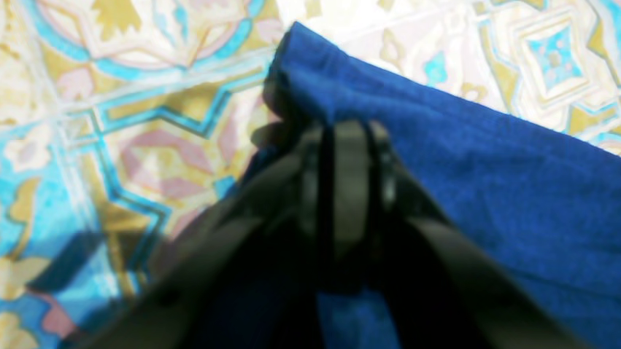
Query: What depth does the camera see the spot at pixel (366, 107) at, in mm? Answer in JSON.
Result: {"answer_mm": 154}
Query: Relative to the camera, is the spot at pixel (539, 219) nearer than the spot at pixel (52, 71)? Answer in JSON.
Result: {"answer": false}
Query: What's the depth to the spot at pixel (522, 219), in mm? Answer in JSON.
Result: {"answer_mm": 173}
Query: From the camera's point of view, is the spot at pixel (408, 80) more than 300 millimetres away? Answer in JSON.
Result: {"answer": false}
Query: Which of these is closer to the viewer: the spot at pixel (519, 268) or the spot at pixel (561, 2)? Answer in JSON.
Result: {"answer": "spot at pixel (519, 268)"}
